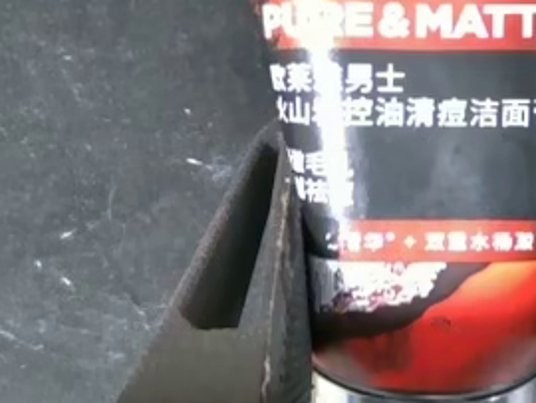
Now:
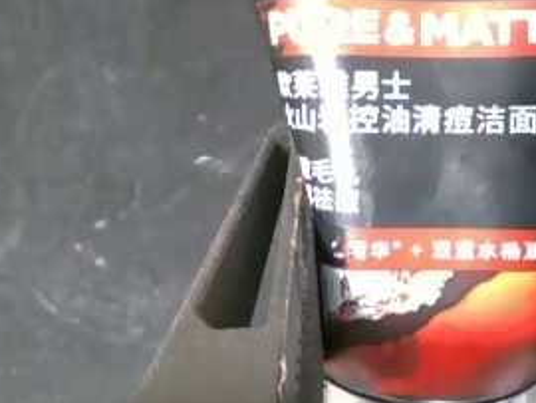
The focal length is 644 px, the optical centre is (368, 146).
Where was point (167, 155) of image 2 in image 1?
[143, 152]
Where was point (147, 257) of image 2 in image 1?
[121, 274]
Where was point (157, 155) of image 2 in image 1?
[129, 155]
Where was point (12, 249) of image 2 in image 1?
out of view
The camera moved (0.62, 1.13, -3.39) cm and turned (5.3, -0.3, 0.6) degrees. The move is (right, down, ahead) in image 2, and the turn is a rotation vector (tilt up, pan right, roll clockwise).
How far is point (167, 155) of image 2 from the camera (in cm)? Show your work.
In image 1: (143, 152)
Lens distortion: small
Without the rotation = (143, 152) rotated by (-5.3, 0.3, -0.6) degrees = (146, 214)
Shift in y = 214 − 155 = 59 px
Pixels from centre = 214 − 146 = 68 px
Depth = (focal length × move down − pixels from centre × move ahead) / shift = (644 × 1.13 − 68 × (-3.39)) / 59 = (727.72 − (-230.52)) / 59 = 958.24 / 59 = 16.2 cm
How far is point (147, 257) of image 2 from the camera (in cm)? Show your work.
In image 1: (121, 274)
Lens distortion: small
Without the rotation = (121, 274) rotated by (-5.3, 0.3, -0.6) degrees = (121, 340)
Shift in y = 340 − 257 = 83 px
Pixels from centre = 340 − 146 = 194 px
Depth = (focal length × move down − pixels from centre × move ahead) / shift = (644 × 1.13 − 194 × (-3.39)) / 83 = (727.72 − (-657.66)) / 83 = 1385.38 / 83 = 16.7 cm
